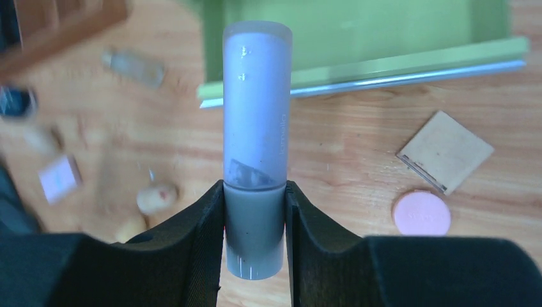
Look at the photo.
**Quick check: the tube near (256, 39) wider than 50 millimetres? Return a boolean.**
False

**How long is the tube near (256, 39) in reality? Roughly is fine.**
115 millimetres.

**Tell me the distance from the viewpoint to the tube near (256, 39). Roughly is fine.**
111 millimetres.

